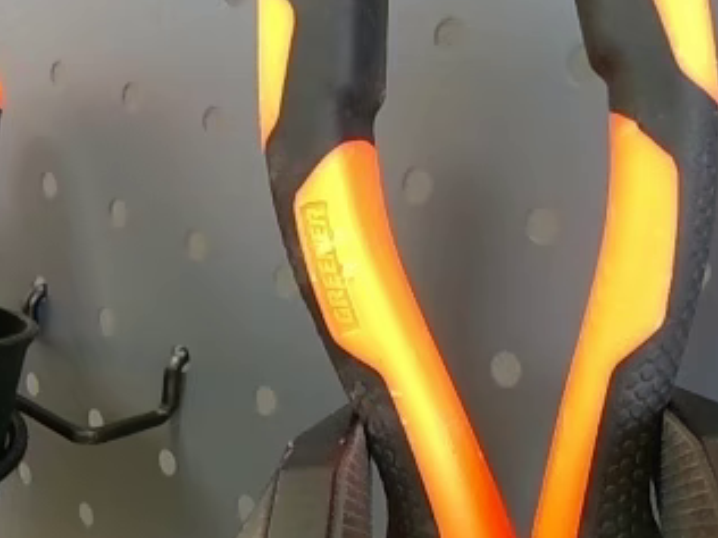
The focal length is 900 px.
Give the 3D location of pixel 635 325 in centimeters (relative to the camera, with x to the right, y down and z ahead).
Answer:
(3.1, 0.6, 9.8)

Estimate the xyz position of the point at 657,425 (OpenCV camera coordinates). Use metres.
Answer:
(0.035, 0.018, 0.101)

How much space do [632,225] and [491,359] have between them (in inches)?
2.47

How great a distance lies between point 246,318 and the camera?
19.4 centimetres

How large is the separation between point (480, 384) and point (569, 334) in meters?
0.020

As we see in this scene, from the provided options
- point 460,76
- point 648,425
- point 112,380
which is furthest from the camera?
point 112,380

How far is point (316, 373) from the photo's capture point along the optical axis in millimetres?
184

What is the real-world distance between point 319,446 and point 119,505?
0.139m

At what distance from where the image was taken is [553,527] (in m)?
0.102

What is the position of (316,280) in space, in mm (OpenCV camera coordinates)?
(-5, 2, 109)

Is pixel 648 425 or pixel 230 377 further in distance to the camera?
pixel 230 377

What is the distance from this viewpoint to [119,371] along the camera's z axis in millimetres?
221

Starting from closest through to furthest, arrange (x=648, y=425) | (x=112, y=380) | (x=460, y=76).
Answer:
(x=648, y=425)
(x=460, y=76)
(x=112, y=380)

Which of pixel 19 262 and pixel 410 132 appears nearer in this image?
pixel 410 132

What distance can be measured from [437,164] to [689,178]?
0.069m

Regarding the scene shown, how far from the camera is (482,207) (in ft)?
0.519

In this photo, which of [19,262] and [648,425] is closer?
[648,425]

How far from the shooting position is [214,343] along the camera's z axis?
201 mm

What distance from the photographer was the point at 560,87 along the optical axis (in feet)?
0.487

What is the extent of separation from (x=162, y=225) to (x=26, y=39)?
0.064 metres

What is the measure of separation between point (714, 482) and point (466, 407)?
0.252ft

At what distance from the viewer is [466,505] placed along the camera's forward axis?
10.2 cm

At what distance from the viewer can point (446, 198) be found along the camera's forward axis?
16.3 cm
